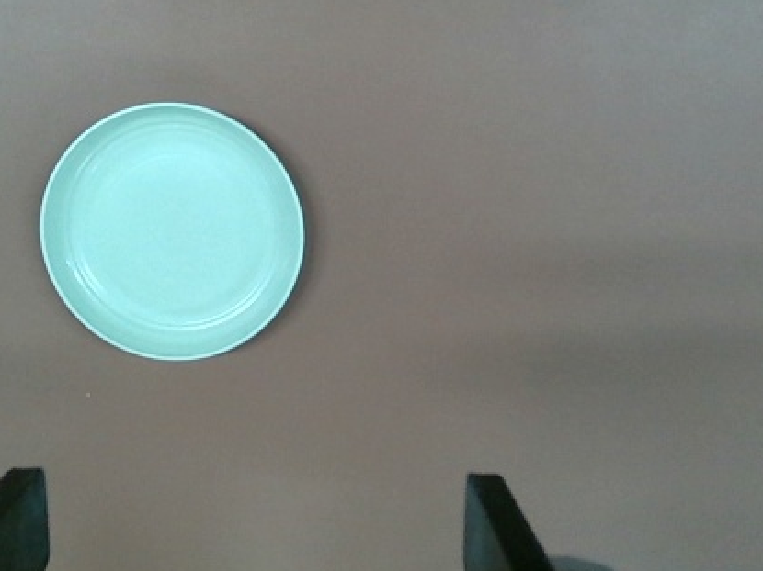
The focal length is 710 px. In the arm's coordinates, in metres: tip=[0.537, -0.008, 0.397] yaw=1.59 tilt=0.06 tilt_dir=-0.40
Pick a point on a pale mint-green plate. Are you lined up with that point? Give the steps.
Pale mint-green plate: at (171, 226)
Where the gripper would land: (301, 227)
Offset right in the picture ≈ -0.102 m
Offset up in the picture ≈ -0.002 m
Picture right, in the arm's axes = (cos(yaw), sin(yaw)) = (cos(1.59), sin(1.59)) = (-0.019, 1.000)
Picture up, in the arm's axes = (-sin(yaw), cos(yaw)) = (-1.000, -0.019)
Move = offset right × picture right + offset up × picture up = -0.102 × (-0.019, 1.000) + (-0.002) × (-1.000, -0.019) = (0.004, -0.102) m
New position = tip + move = (0.537, -0.008) + (0.004, -0.102) = (0.541, -0.110) m
Distance to move = √(0.004² + (-0.102)²) = 0.102 m
Lined up (within 0.02 m)? 0.102 ≥ 0.02, so no
